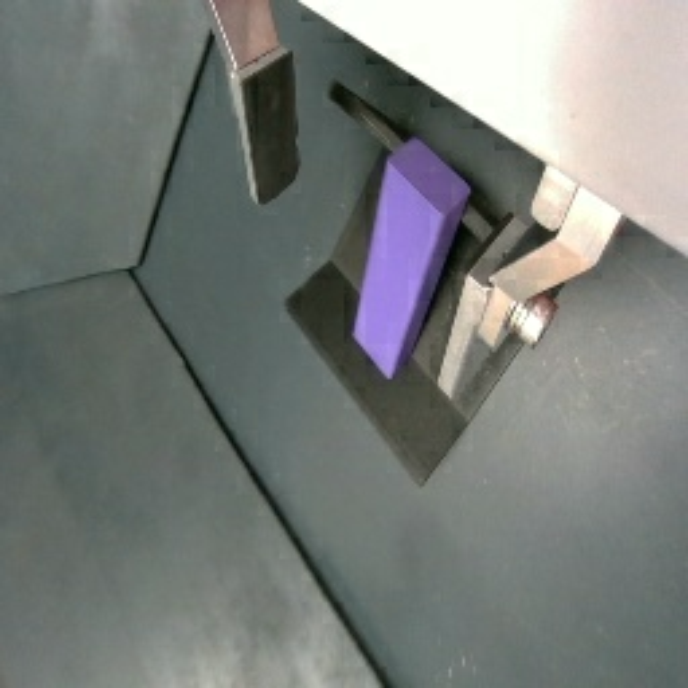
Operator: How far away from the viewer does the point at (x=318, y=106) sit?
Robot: 0.287 m
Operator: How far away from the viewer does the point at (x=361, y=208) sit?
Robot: 0.268 m
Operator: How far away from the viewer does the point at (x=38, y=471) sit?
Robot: 0.345 m
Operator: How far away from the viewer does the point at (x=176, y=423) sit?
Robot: 0.357 m
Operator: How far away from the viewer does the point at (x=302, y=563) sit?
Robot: 0.317 m
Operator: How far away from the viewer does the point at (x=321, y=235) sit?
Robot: 0.295 m
